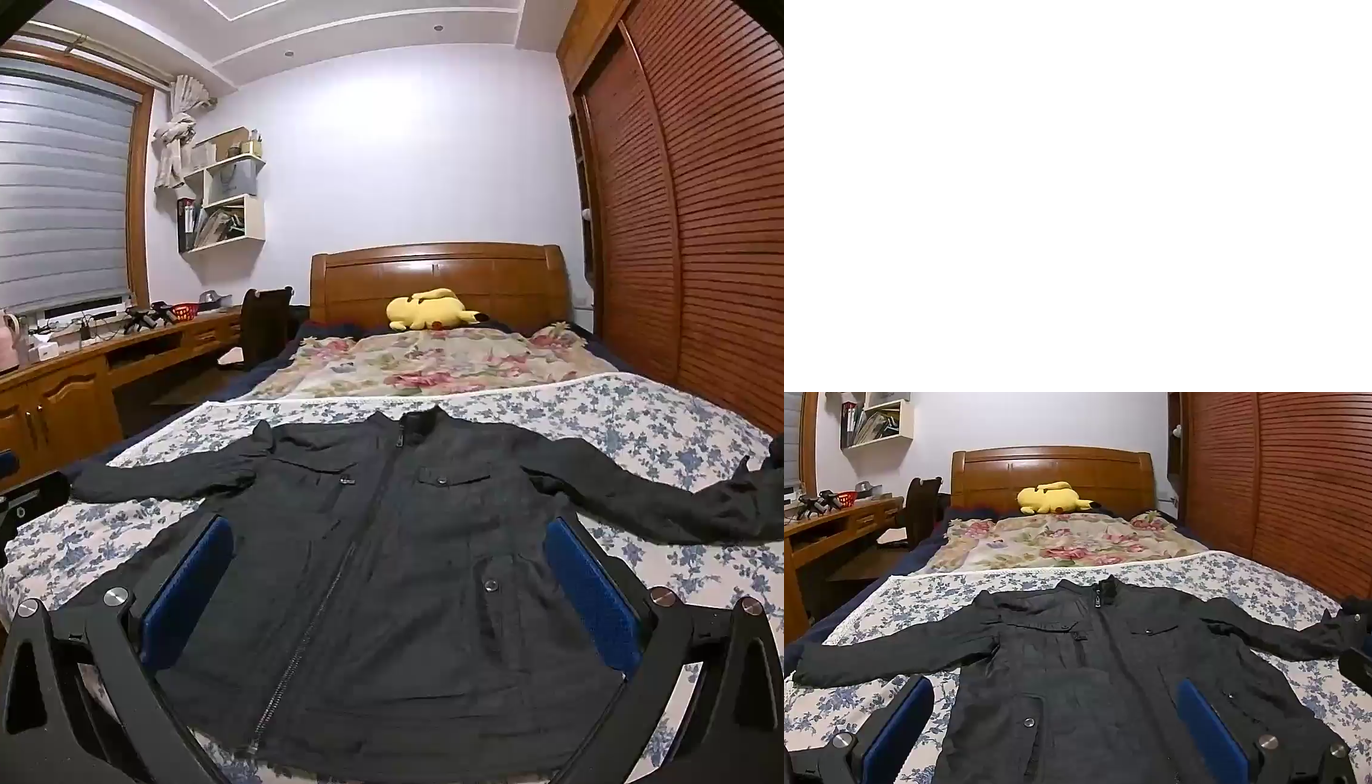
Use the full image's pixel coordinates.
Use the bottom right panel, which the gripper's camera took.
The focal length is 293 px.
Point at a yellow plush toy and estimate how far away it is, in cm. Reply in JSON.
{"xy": [1051, 497], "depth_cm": 174.3}
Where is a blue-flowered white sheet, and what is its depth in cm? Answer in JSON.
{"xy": [1251, 573], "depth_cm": 78.2}
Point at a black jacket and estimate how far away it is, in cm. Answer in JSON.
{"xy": [1085, 706], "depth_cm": 37.5}
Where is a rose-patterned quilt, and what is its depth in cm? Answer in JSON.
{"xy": [1056, 540], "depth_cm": 138.0}
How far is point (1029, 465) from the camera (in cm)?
183.7
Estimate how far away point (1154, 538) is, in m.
1.419
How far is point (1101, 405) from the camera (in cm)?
176.3
